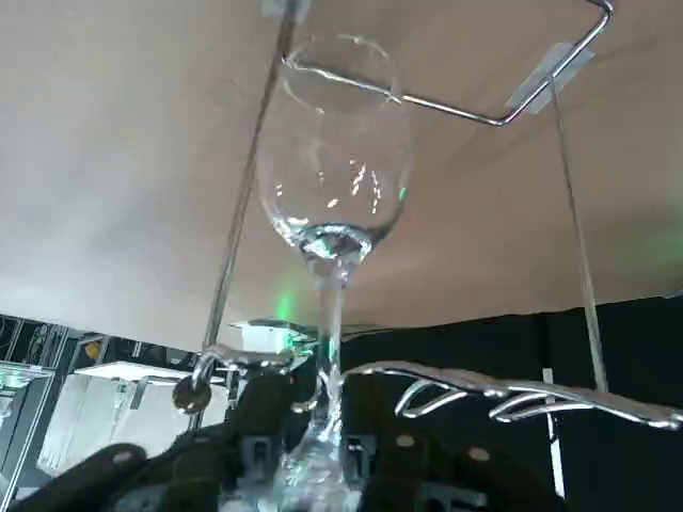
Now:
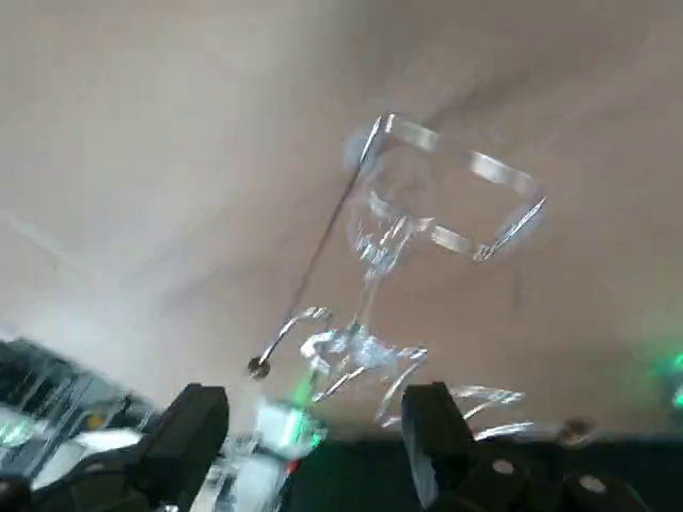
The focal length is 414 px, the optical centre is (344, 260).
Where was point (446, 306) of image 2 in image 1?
[442, 201]
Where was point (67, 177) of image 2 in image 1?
out of view
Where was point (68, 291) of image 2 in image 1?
out of view
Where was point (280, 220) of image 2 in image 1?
[193, 124]
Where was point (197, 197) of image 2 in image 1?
[61, 110]
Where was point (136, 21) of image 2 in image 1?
out of view
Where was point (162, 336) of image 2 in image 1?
[108, 284]
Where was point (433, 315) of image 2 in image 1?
[426, 213]
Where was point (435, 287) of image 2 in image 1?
[427, 180]
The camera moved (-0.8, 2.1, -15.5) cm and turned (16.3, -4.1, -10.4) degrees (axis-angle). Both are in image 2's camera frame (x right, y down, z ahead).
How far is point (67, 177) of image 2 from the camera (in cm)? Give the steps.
In image 1: out of view, so can't triangulate
Estimated depth ≈ 62.6 cm
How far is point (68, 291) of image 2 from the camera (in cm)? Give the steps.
In image 1: out of view, so can't triangulate
Estimated depth ≈ 95.1 cm
